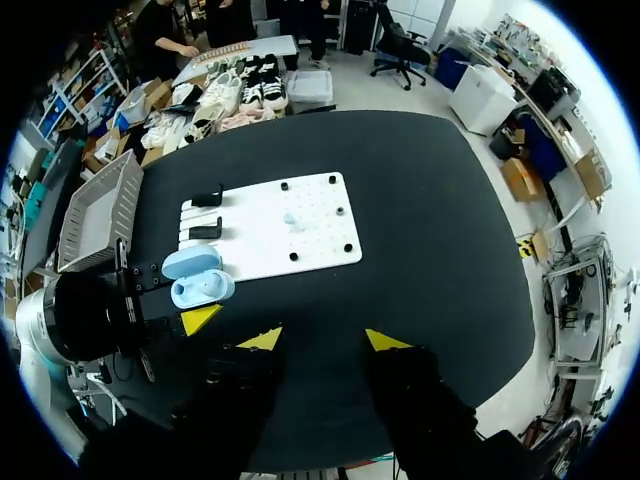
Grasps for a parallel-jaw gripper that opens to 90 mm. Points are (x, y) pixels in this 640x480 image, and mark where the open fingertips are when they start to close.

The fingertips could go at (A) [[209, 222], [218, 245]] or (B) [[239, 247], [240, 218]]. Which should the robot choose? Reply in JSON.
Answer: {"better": "A", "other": "misses"}

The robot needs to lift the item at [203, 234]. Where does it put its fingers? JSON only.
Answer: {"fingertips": [[210, 222], [210, 246]]}

